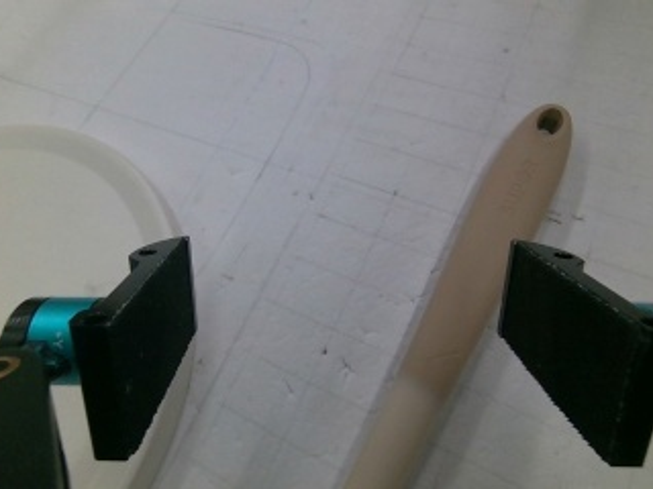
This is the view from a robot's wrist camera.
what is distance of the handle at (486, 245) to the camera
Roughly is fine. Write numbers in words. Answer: fifteen centimetres
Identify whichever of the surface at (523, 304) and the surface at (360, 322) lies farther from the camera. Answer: the surface at (360, 322)
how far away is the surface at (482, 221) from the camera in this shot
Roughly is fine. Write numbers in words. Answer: sixteen centimetres
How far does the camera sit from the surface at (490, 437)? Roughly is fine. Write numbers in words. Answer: fourteen centimetres
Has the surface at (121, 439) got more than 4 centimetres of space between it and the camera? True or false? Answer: true
